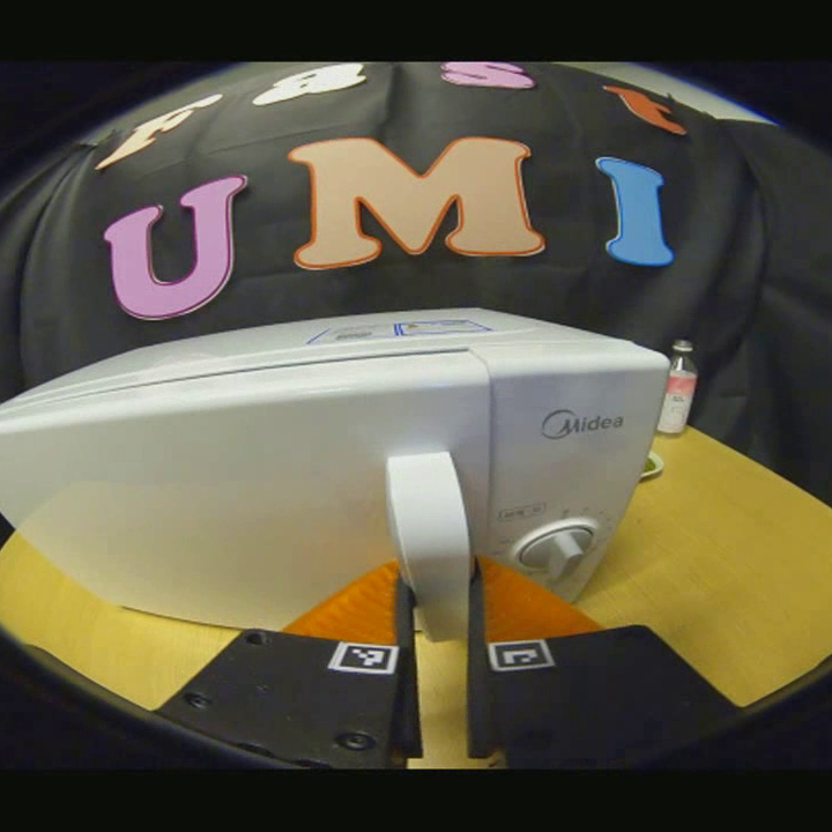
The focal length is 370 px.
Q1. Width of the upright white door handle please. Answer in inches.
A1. 0.9 in

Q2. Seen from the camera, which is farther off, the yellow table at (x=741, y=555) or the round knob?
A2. the yellow table

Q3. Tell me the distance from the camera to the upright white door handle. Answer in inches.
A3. 4.1 in

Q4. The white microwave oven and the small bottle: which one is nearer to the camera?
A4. the white microwave oven

